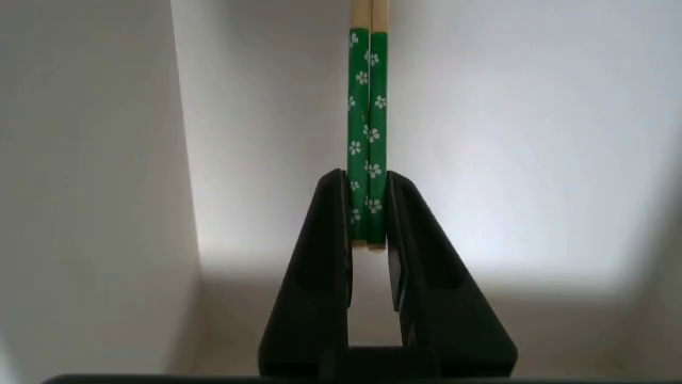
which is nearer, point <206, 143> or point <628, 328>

Point <206, 143>.

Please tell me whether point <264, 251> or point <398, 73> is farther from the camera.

Point <264, 251>.

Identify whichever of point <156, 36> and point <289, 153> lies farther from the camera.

Point <289, 153>.

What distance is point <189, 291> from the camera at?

About 24.8 cm.

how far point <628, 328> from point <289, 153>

About 28.7 cm.

